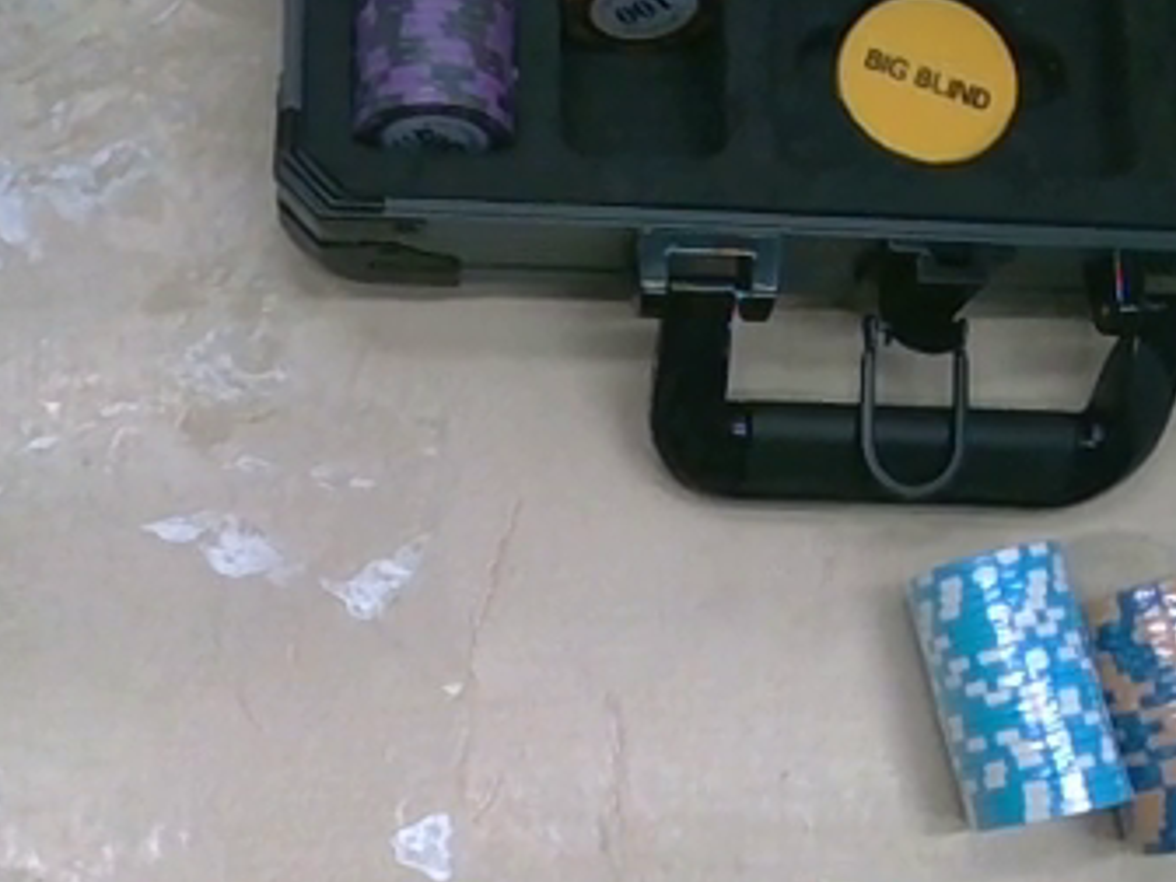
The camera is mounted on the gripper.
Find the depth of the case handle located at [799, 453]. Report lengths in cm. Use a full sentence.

The camera sees the case handle located at [799, 453] at a depth of 39.2 centimeters.

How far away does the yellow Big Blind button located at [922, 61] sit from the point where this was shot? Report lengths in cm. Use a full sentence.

The yellow Big Blind button located at [922, 61] has a depth from the camera of 39.5 centimeters.

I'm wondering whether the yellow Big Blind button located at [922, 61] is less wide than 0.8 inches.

no

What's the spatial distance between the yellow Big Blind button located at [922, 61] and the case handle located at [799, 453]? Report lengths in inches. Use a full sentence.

Taking depth into account, the yellow Big Blind button located at [922, 61] and the case handle located at [799, 453] are 4.3 inches apart.

